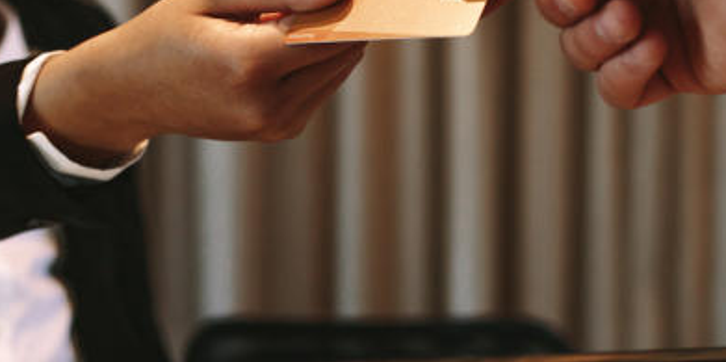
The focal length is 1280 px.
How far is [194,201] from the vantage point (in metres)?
2.00

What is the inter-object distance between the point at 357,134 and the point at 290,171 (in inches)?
5.4

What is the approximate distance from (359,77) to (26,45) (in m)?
0.91

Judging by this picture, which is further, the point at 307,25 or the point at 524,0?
the point at 524,0

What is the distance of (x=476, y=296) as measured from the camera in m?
2.33

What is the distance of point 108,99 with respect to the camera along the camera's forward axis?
2.35ft

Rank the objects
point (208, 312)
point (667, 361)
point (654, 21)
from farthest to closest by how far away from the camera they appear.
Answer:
1. point (208, 312)
2. point (654, 21)
3. point (667, 361)

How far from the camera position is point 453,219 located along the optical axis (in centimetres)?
234

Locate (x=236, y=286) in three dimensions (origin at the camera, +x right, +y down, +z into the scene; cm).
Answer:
(-20, 17, 203)

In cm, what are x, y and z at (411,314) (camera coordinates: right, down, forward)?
(8, 23, 227)

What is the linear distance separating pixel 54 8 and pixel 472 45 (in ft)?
3.43

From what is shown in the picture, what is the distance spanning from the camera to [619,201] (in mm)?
2554

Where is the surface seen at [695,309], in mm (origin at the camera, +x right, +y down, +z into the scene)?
(658, 254, 2604)

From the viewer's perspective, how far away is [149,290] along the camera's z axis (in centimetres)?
147

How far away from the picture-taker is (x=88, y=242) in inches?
52.8

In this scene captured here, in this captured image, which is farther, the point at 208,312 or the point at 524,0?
the point at 524,0

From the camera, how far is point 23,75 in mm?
761

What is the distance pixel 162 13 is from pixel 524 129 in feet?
5.85

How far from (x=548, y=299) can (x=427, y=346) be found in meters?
0.84

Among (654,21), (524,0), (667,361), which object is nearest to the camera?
(667,361)

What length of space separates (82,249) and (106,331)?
0.09 meters

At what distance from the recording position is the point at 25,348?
1.27m

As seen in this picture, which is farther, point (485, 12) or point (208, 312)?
point (208, 312)
